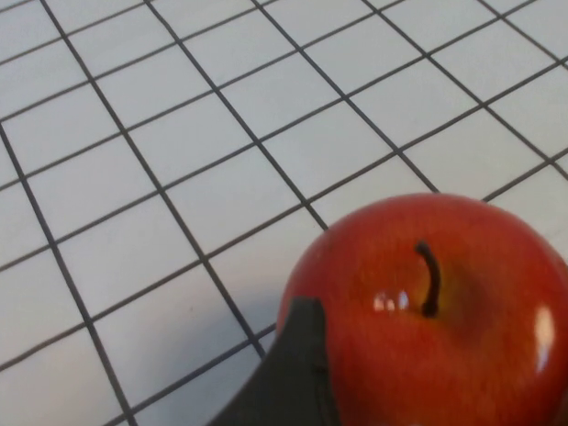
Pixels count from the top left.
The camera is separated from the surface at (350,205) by 247mm.
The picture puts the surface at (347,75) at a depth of 294mm.
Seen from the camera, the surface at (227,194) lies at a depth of 249mm.
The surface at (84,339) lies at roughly 210mm from the camera.
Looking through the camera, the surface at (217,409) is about 194mm away.
